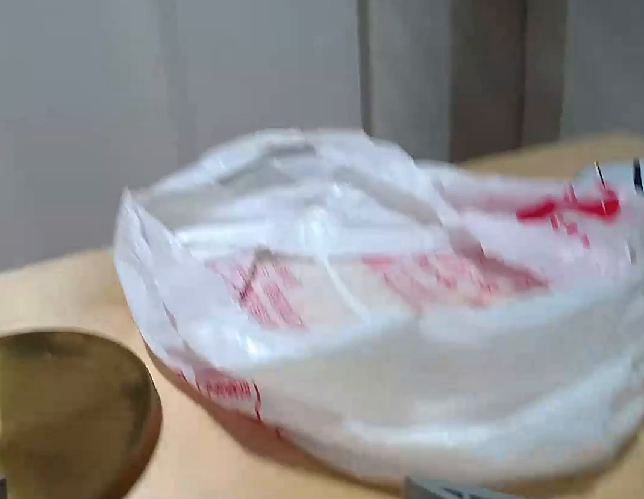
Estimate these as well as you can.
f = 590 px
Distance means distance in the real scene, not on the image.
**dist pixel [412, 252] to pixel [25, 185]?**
~1401 millimeters

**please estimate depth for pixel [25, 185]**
~1573 millimeters

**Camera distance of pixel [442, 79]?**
~2167 millimeters

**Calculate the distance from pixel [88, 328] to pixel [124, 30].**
~1335 millimeters

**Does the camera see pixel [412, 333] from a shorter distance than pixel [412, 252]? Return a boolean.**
true

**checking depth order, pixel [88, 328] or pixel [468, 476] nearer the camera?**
pixel [468, 476]

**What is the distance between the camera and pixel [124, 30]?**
~1561 millimeters

